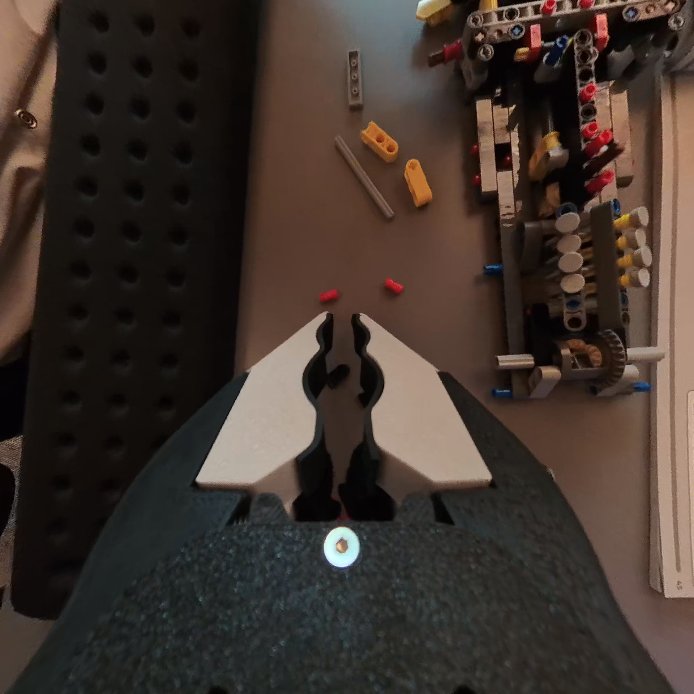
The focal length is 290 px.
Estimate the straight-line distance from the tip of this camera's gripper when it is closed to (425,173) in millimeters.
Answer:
94

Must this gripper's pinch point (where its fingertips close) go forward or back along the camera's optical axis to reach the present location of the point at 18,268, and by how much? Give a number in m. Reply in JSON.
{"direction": "forward", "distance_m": 0.066}

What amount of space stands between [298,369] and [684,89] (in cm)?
23.9

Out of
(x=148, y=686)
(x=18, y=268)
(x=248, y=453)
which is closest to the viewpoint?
(x=148, y=686)

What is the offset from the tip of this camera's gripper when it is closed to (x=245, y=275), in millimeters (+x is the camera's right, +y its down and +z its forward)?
(-59, -27, 18)

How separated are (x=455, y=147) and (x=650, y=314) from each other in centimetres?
13.5

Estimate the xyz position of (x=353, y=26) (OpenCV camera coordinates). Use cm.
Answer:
(0.4, -18.5, 16.9)

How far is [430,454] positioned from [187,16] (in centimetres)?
23.8

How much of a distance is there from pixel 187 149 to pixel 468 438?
186mm

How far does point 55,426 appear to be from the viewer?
147 millimetres

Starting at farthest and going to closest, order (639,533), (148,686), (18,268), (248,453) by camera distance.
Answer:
(18,268)
(639,533)
(248,453)
(148,686)

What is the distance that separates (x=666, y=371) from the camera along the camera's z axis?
14.7cm

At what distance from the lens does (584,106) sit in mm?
123

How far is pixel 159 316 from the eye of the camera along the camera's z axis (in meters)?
0.149

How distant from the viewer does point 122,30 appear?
0.496 feet

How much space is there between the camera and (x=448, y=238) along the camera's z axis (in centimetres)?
16.1

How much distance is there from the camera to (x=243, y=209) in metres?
0.167

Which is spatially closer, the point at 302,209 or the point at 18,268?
the point at 302,209

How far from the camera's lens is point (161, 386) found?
148 mm

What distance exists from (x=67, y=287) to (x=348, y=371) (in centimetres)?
15.0

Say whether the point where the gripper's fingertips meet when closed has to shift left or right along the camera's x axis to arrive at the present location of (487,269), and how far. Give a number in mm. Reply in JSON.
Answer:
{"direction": "right", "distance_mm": 74}

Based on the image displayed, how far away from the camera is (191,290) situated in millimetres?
150

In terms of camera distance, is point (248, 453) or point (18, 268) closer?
point (248, 453)

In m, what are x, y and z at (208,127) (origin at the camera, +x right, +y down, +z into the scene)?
(-0.073, -0.115, 0.152)

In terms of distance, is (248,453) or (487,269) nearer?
(248,453)

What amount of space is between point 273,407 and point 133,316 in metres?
0.115

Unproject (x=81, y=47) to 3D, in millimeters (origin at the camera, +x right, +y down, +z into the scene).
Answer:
(-138, -155, 151)
